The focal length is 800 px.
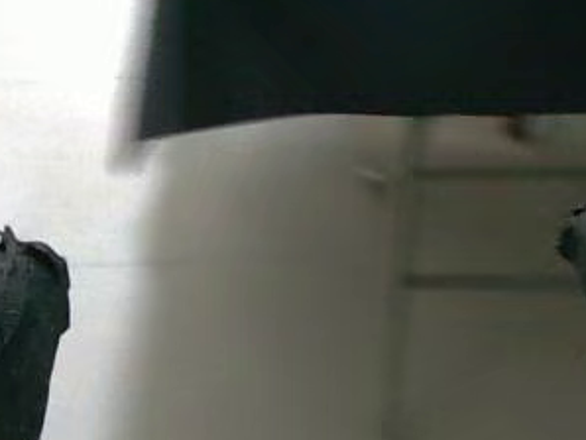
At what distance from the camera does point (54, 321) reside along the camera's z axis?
9.7 cm

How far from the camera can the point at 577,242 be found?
10.6cm

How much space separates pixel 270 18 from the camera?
41.1 cm

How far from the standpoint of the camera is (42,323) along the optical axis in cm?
9.3

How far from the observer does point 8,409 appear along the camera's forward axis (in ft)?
0.272

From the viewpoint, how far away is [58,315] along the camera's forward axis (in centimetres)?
9.9

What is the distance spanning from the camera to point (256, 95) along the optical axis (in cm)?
43.3
